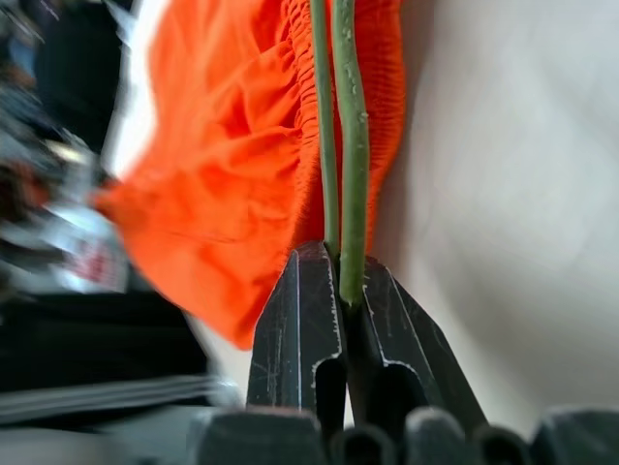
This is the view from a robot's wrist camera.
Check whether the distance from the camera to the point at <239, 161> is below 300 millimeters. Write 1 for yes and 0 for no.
1
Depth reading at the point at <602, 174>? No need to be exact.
roughly 92 millimeters
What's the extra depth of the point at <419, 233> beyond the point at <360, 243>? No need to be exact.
roughly 62 millimeters
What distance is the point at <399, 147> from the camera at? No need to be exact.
roughly 141 millimeters
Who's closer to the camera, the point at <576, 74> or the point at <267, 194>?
the point at <576, 74>
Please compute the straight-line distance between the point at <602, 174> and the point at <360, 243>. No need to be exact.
roughly 67 millimeters
